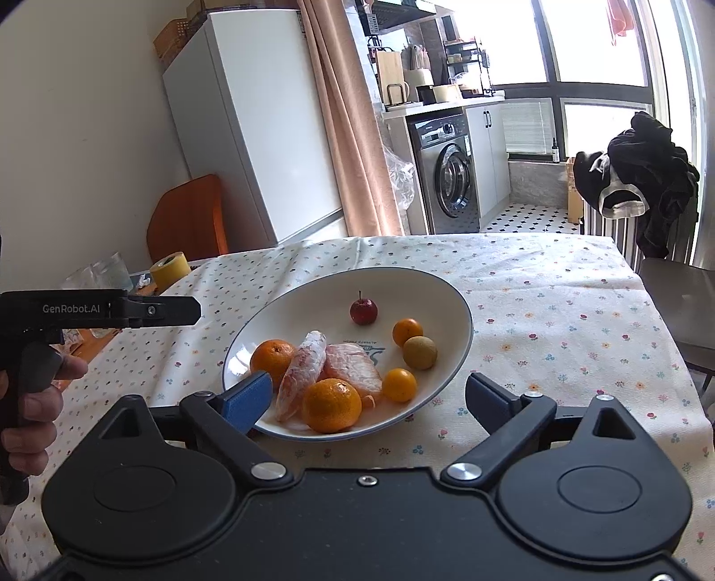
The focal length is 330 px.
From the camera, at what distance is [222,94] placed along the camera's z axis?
0.868 meters

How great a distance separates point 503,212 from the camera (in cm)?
246.4

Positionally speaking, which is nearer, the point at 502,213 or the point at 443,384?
the point at 443,384

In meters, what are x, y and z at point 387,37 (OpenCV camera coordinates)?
(0.165, -2.083, 2.102)

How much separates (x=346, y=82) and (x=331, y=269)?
100.6cm

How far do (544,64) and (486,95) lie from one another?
0.570 m

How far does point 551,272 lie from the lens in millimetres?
332

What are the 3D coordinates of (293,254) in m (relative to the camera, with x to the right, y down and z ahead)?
(-0.127, -0.069, 0.560)

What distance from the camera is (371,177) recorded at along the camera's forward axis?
1.296 m

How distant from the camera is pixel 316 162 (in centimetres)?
116.5

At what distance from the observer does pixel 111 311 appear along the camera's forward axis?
144 millimetres

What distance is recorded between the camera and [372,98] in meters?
1.191

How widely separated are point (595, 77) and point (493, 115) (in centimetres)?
92.2

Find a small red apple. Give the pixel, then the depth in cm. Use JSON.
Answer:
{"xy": [363, 311], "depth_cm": 32.1}

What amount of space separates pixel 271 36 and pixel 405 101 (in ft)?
3.000

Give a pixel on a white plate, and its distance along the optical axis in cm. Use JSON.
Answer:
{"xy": [460, 309], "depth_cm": 26.2}

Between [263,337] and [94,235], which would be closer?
[263,337]

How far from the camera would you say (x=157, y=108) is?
3.559 feet

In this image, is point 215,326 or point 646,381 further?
point 215,326
